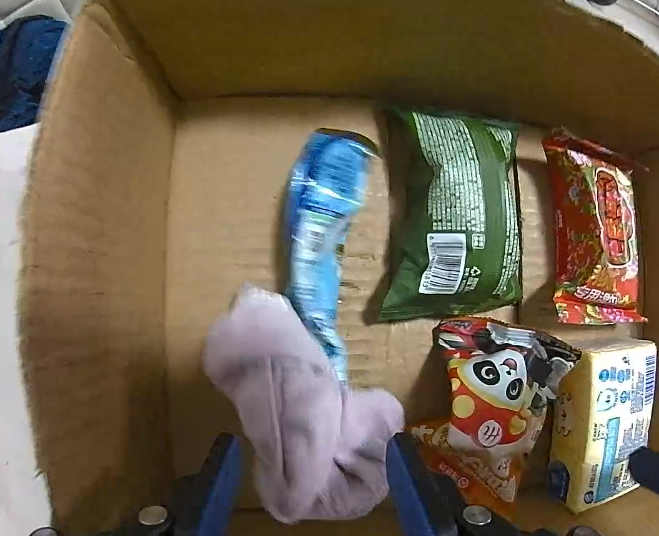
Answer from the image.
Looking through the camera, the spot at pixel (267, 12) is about 13 centimeters away.
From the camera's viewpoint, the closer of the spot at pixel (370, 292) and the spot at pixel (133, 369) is the spot at pixel (133, 369).
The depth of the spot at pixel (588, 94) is 16 centimeters.
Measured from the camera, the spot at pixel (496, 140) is 18 centimeters away.
